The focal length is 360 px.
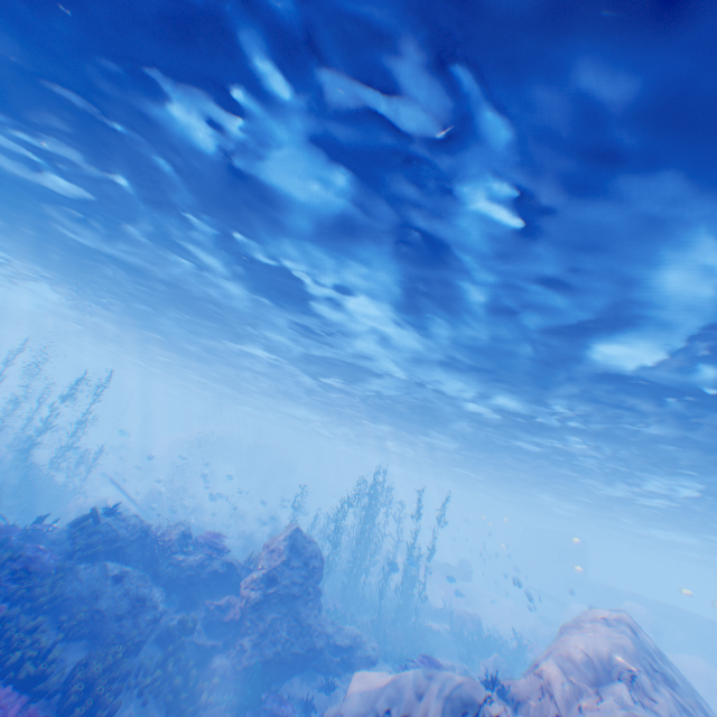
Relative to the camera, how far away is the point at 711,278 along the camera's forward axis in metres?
7.64

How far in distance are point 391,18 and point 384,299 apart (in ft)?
25.9

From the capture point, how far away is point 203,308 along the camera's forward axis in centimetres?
1944

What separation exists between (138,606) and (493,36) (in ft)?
47.3

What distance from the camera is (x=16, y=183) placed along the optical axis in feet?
44.5

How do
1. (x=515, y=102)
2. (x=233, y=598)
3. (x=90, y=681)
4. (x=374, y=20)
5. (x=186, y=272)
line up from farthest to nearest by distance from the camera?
1. (x=186, y=272)
2. (x=233, y=598)
3. (x=90, y=681)
4. (x=515, y=102)
5. (x=374, y=20)

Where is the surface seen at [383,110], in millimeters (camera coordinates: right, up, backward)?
(467, 4602, -6648)

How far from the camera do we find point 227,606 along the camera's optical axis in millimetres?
11766

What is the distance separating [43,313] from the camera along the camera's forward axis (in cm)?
3534

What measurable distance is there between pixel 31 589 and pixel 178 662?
417 centimetres

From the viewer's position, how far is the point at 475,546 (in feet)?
178

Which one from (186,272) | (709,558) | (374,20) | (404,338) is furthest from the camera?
(709,558)

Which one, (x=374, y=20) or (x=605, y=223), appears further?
(x=605, y=223)

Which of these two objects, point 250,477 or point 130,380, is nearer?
point 250,477

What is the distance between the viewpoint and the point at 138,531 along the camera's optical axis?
12.2 metres

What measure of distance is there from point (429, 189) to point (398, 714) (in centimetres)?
1113

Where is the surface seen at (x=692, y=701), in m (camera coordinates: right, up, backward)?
(7.82, -8.03, -8.38)

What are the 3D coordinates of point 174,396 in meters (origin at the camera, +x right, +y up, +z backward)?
(-35.34, -7.20, -68.75)

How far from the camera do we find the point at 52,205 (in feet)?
46.8

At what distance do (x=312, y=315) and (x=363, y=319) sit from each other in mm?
2567

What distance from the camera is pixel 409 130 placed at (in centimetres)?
684

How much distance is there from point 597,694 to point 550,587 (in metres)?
42.9

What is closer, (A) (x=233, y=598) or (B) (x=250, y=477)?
(A) (x=233, y=598)
